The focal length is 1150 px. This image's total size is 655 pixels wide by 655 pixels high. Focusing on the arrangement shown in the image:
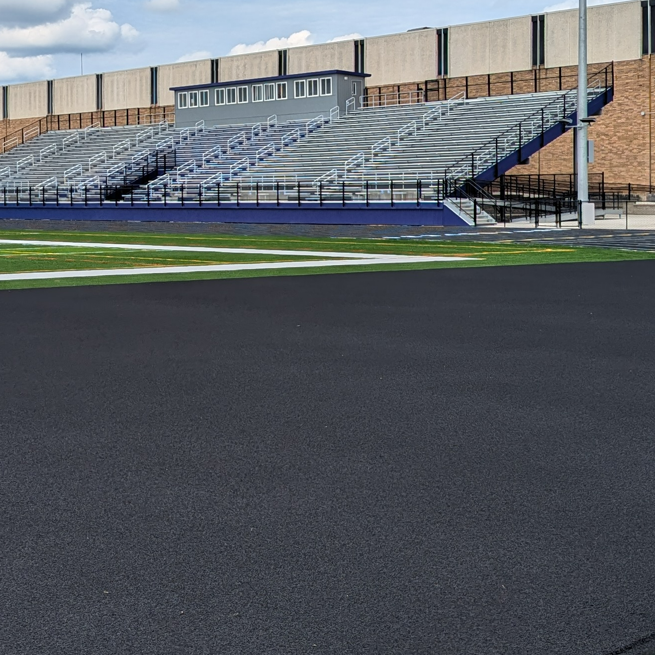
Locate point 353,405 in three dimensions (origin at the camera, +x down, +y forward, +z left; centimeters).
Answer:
(58, 887, -20)

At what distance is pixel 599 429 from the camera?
8034 mm

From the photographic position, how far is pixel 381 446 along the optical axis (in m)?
7.53

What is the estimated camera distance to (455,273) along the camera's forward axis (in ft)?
70.2

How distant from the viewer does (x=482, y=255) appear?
26.2 metres

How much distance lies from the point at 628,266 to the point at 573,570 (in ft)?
61.0

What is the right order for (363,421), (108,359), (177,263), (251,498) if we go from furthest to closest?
(177,263)
(108,359)
(363,421)
(251,498)

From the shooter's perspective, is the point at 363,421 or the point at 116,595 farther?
the point at 363,421

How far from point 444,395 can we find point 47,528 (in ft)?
13.7

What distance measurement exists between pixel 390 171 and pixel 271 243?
64.0 ft

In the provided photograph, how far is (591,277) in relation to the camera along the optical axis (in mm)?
20351

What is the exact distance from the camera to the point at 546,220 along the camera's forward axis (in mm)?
43443

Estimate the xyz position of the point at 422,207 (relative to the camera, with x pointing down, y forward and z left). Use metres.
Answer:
(-4.52, 42.84, -3.57)

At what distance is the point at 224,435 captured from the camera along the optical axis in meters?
7.89

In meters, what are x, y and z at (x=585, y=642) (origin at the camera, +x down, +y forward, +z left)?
(1.15, 4.44, -0.95)

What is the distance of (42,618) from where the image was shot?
468 centimetres

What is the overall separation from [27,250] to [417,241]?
10.5m

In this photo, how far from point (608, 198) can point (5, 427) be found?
158 feet

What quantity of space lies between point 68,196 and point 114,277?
45502 millimetres

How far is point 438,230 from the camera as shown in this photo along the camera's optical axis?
127 feet

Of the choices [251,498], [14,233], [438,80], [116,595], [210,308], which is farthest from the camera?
[438,80]

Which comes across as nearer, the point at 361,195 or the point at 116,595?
the point at 116,595

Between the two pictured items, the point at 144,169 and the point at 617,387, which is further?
the point at 144,169
